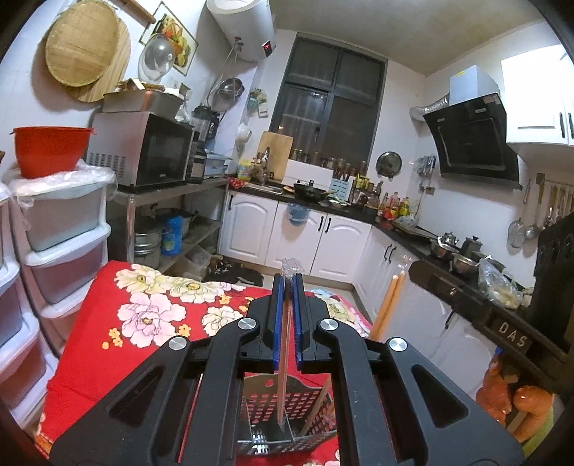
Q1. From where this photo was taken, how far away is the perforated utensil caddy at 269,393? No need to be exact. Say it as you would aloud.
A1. two hundred twenty-six millimetres

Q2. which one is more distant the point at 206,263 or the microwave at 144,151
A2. the point at 206,263

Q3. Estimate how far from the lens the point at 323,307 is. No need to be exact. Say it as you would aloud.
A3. ninety millimetres

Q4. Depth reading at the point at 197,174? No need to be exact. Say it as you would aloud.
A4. one thousand one hundred thirteen millimetres

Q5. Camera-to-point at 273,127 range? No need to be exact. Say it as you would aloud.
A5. two thousand one hundred ninety-five millimetres

